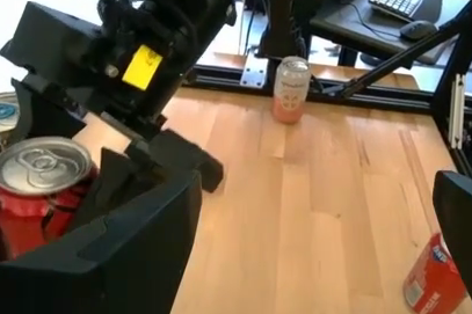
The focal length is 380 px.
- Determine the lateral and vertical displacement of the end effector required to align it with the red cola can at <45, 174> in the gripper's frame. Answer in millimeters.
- left: 162 mm; down: 60 mm
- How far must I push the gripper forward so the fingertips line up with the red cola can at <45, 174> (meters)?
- around 0.119 m
